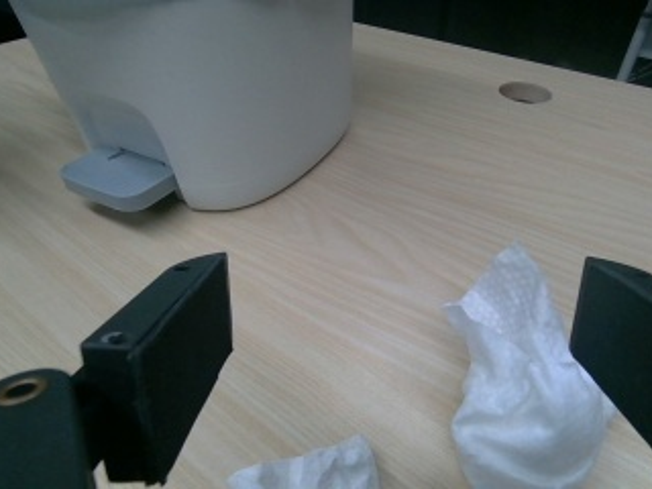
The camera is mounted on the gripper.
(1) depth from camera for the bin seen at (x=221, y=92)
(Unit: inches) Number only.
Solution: 9
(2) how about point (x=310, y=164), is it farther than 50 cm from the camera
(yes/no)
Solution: No.
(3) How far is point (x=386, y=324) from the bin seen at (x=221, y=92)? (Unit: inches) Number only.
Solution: 6
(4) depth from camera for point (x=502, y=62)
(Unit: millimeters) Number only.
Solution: 465
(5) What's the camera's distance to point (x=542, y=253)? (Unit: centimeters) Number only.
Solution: 25
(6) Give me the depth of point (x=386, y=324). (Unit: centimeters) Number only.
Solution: 22
